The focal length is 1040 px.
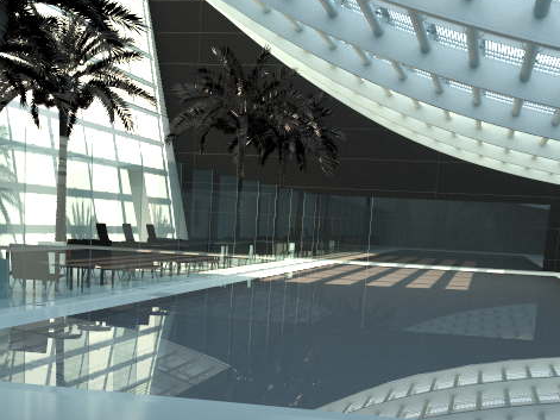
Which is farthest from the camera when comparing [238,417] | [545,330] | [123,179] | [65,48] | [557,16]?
[65,48]

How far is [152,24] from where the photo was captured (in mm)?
48183

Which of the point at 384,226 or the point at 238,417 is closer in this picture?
the point at 238,417

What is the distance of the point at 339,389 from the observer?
9704 mm

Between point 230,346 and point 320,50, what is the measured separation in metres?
16.2

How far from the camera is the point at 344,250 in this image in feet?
148

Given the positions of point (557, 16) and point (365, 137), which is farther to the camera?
point (365, 137)

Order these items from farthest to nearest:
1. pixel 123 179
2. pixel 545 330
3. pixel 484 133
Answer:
1. pixel 484 133
2. pixel 123 179
3. pixel 545 330

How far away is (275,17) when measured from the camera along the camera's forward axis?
27979 mm

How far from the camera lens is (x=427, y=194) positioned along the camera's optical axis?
45801mm

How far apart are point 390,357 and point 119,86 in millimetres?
18493

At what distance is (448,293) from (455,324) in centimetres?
888

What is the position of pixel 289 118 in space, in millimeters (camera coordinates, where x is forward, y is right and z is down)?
(34234, 262, -2731)

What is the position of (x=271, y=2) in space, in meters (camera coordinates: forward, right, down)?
(21.79, -0.20, -3.86)

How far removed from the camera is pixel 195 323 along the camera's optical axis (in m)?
15.3

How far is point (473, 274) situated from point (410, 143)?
28.0ft

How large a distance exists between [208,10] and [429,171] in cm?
1171

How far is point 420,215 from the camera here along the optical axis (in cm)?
4453

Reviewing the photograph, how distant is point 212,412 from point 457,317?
11.8 metres

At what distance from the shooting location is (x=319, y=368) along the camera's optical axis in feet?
36.5

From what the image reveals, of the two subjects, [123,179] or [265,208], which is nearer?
[123,179]

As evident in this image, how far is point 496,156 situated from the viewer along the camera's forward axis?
3882 cm

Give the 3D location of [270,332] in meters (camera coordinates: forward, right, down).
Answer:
(14.55, -0.12, 1.67)
